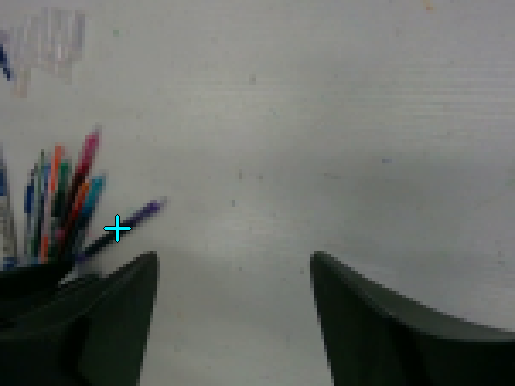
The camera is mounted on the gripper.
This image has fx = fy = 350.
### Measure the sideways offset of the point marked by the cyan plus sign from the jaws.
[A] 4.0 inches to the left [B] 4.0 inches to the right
A

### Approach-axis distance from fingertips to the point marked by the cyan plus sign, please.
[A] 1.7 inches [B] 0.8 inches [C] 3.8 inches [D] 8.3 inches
C

